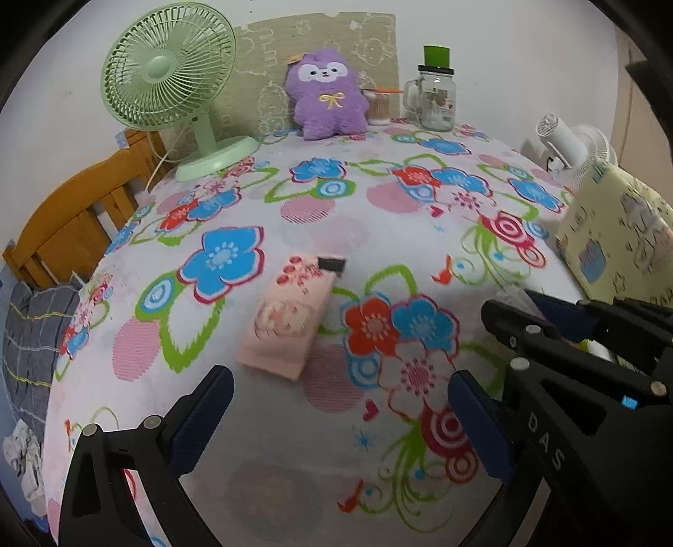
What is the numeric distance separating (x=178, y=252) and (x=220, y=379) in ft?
0.59

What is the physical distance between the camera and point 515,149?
0.58 metres

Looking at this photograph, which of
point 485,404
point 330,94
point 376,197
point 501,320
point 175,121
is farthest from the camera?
point 330,94

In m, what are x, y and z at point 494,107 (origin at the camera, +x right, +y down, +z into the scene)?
(0.429, -0.515, 0.480)

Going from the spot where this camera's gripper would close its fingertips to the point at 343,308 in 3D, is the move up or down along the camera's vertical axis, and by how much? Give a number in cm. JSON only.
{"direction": "up", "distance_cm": 2.6}

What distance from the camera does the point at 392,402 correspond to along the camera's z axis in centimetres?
11.8

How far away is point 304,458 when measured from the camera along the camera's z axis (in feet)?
0.34

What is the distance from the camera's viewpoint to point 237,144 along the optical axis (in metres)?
0.39

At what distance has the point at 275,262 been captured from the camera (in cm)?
19.0

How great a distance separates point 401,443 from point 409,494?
2.6 centimetres

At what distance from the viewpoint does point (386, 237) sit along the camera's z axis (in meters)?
0.20

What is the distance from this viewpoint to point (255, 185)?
28.9 centimetres

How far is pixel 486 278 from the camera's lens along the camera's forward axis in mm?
161

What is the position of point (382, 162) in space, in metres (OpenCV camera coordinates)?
(0.056, -0.168, 0.299)

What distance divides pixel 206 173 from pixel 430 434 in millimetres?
452

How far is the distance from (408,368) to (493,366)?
0.05 meters

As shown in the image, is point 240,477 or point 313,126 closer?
point 240,477

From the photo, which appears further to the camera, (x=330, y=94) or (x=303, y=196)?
(x=330, y=94)

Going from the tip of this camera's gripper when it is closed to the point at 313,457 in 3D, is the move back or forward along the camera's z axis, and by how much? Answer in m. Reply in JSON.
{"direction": "back", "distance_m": 0.028}

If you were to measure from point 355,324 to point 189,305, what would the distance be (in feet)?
0.41

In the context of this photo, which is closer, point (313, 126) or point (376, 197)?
point (376, 197)

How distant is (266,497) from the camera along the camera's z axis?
0.09m

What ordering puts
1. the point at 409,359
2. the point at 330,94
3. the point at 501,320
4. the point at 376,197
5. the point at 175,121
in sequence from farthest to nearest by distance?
1. the point at 330,94
2. the point at 175,121
3. the point at 376,197
4. the point at 409,359
5. the point at 501,320

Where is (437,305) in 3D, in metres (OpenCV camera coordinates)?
(0.060, 0.007, 0.152)

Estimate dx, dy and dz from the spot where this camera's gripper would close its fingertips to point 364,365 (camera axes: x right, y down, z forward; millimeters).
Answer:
(13, 3, 1)

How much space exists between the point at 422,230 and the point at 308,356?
0.14 m

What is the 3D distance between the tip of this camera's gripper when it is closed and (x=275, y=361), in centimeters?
3.4
